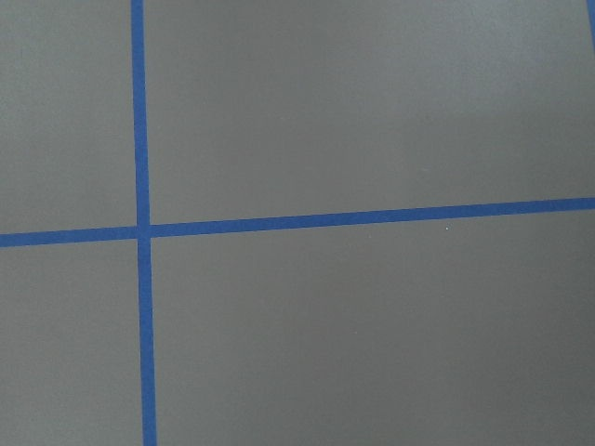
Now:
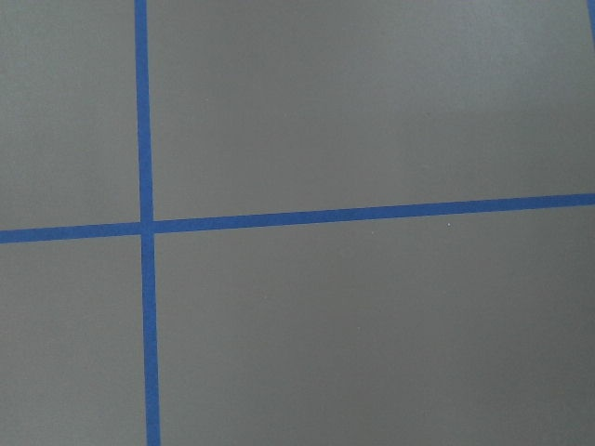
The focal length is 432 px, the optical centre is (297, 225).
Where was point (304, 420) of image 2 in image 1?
[301, 425]
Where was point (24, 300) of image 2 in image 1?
[20, 304]
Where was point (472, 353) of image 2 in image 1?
[470, 358]
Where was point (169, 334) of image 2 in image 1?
[166, 338]
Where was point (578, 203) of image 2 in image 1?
[577, 206]
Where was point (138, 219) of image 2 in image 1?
[134, 223]
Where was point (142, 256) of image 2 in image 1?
[139, 261]
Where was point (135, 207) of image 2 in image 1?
[131, 211]
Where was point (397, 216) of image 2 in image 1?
[395, 219]
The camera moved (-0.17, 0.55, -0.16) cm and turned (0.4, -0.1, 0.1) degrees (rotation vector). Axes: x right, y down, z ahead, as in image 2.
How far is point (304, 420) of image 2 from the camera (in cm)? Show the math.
In image 1: (301, 425)
Lens distortion: small
Without the rotation = (301, 425) rotated by (-0.4, 0.1, -0.1) degrees = (302, 429)
Disparity in y = 429 − 420 = 9 px, too small to triangulate
Depth ≈ 33.2 cm
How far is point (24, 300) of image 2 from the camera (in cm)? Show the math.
In image 1: (20, 304)
Lens distortion: small
Without the rotation = (20, 304) rotated by (-0.4, 0.1, -0.1) degrees = (21, 308)
Disparity in y = 308 − 300 = 8 px, too small to triangulate
Depth ≈ 33.0 cm
